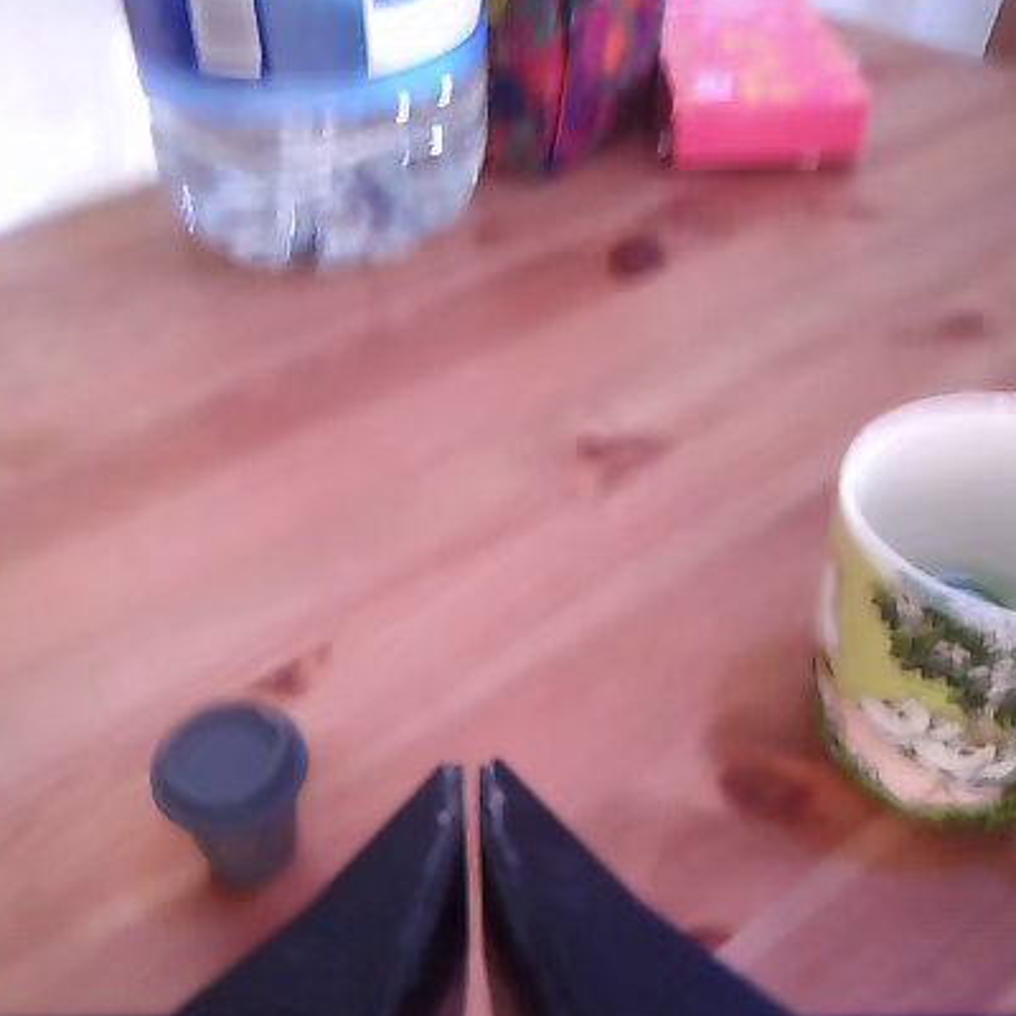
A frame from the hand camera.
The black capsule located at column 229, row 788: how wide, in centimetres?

3.3 cm

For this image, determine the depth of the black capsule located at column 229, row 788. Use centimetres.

25.7 cm

